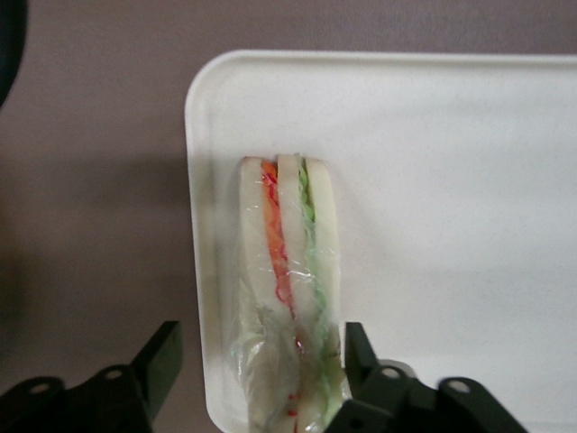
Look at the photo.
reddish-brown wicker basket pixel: Reddish-brown wicker basket not visible.
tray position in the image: 451,180
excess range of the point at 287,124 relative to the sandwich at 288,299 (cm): 4.5
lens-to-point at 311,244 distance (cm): 16.9
